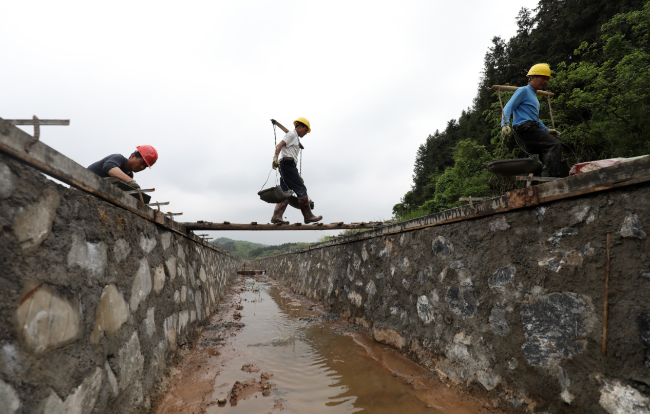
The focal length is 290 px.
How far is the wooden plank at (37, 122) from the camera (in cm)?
128.2
